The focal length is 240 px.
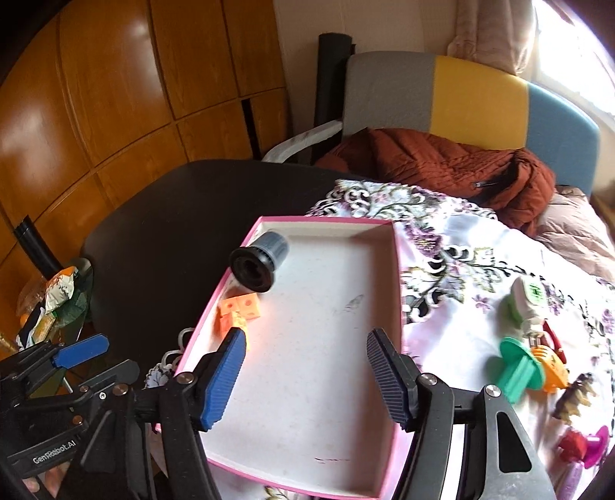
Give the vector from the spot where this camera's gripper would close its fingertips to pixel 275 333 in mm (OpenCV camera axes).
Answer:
(-32, 28, 99)

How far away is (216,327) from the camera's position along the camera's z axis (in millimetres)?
235

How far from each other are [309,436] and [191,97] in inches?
44.34

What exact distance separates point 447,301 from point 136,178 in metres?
1.00

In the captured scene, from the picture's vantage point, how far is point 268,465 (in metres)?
0.14

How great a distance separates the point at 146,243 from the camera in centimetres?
39.1

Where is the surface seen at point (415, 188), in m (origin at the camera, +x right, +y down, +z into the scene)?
(0.189, -0.138, 0.359)

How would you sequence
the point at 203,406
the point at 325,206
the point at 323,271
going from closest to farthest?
1. the point at 203,406
2. the point at 323,271
3. the point at 325,206

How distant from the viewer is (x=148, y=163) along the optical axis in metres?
0.70

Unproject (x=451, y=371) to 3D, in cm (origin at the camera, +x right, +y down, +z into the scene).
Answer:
(13.6, 9.6, 17.5)

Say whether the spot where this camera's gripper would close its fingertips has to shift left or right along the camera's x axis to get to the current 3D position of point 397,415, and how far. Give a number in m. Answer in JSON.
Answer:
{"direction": "right", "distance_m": 0.032}

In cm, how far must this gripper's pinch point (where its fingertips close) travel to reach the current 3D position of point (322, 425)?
9.7

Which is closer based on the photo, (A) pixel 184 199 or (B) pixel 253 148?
(A) pixel 184 199

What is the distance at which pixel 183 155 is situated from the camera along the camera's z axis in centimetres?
81.6

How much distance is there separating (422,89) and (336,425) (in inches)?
38.33

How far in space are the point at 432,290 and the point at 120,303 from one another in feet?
1.46

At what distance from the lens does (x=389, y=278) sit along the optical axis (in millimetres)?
256

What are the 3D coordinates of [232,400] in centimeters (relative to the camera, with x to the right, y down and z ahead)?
(-6.6, 11.9, 18.4)

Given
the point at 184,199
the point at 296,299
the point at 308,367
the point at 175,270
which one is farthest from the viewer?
the point at 184,199

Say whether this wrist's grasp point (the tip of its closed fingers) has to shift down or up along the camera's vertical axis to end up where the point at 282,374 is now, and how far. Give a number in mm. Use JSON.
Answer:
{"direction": "down", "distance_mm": 59}

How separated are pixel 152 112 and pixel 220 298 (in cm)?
87.6

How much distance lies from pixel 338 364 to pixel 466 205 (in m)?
0.36

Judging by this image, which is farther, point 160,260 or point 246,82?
point 246,82

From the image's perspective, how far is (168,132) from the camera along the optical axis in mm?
708

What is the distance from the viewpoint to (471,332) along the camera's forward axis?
197 mm

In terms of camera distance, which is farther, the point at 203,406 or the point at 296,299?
the point at 296,299

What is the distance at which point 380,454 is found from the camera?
0.13 m
